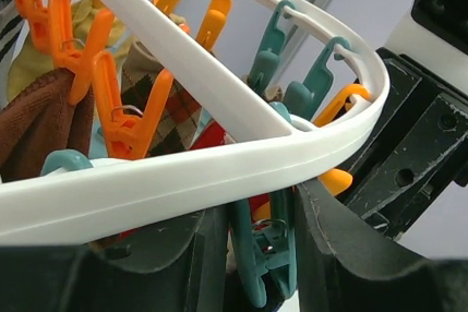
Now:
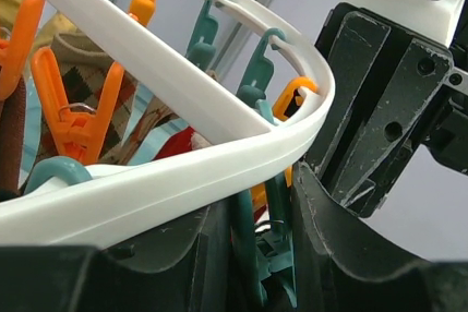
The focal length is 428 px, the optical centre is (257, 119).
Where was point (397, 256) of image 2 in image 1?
on the gripper
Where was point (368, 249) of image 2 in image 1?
on the gripper
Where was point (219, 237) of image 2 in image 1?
on the gripper
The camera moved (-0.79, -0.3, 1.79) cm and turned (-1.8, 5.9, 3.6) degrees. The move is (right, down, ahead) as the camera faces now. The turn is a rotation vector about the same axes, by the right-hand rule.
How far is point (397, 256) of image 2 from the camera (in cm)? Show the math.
Match in image 1: it moves with the camera, so can't triangulate
Depth by eye ~ 7.1 cm
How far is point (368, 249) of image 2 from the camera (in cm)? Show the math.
Match in image 1: it moves with the camera, so can't triangulate
Depth by eye ~ 7.6 cm
